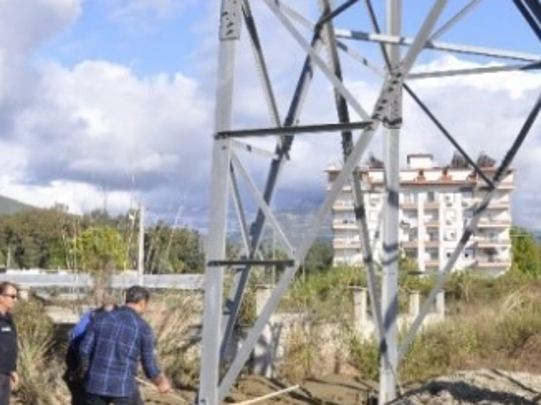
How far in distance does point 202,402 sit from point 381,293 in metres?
3.38

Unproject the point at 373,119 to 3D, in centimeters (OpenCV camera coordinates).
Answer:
(86, -69, 760)

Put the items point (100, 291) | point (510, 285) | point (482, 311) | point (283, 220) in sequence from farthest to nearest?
point (510, 285)
point (482, 311)
point (100, 291)
point (283, 220)

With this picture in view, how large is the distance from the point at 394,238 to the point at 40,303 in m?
5.96

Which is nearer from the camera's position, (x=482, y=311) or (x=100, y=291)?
(x=100, y=291)

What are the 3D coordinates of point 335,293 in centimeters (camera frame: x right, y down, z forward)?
(100, 140, 1418)

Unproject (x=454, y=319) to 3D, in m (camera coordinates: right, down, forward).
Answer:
(3.21, 2.06, 15.94)

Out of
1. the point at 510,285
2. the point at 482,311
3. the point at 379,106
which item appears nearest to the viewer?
the point at 379,106

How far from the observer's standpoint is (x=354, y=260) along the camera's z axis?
22.2 metres

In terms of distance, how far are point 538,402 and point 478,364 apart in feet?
19.8

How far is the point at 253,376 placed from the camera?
39.3ft

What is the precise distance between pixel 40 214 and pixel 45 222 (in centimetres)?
198

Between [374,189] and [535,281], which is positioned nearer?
[374,189]

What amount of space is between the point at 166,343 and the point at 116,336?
483cm

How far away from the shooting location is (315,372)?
1243 cm

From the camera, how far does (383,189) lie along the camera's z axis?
10.1m

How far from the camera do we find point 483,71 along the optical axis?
9.71m

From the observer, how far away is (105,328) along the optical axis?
735cm

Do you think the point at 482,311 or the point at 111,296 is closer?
the point at 111,296

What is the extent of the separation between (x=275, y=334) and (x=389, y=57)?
4401 mm

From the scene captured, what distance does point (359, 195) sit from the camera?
9509mm

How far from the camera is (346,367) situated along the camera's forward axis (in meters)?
12.8

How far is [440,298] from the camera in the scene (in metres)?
17.7
